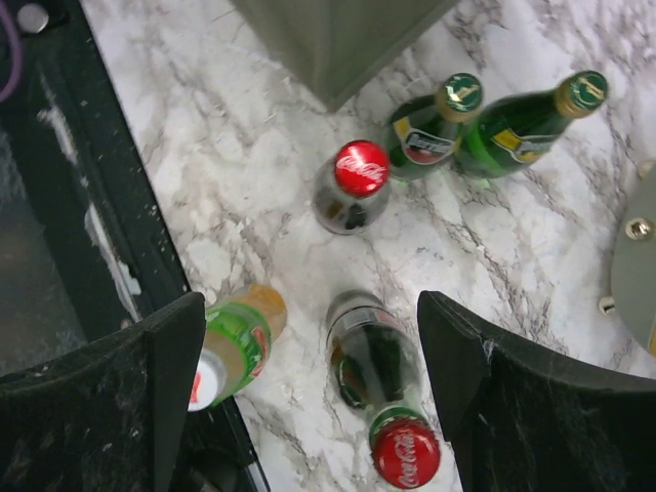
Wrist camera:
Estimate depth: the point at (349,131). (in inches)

It's roughly 17.2 inches from the lens.

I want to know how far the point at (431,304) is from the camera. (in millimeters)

About 131 millimeters from the camera.

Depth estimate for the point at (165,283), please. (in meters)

The point at (165,283) sits about 0.437 meters away.

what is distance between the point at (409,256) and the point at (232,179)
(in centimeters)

I get 20.9 centimeters.

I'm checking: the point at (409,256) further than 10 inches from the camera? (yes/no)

Yes.

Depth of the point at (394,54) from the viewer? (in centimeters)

Around 42.4 centimeters.

